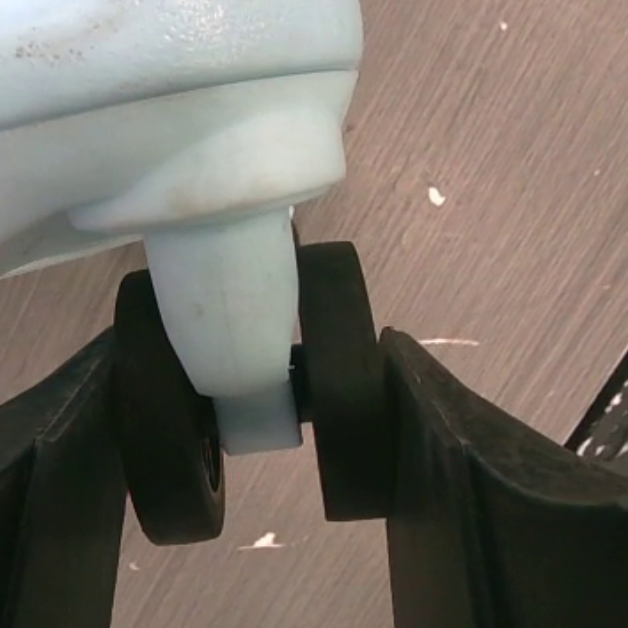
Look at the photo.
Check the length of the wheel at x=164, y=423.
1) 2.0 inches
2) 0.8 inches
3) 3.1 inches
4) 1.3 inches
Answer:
1
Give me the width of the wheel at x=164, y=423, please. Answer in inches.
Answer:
0.6 inches.
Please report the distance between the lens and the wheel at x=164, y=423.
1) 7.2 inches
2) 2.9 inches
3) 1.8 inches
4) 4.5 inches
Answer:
4
